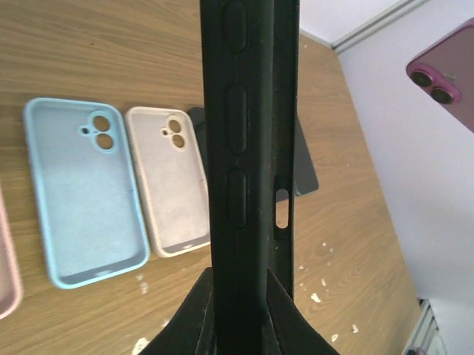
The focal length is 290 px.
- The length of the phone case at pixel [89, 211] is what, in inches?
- Approx. 5.9 inches.
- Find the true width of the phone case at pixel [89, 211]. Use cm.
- Approx. 7.8 centimetres.
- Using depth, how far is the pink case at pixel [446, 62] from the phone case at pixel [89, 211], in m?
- Approx. 0.272 metres.
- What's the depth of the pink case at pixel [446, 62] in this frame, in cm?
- Approx. 17.2 centimetres.
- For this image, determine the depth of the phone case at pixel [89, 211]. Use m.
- Approx. 0.237 metres.
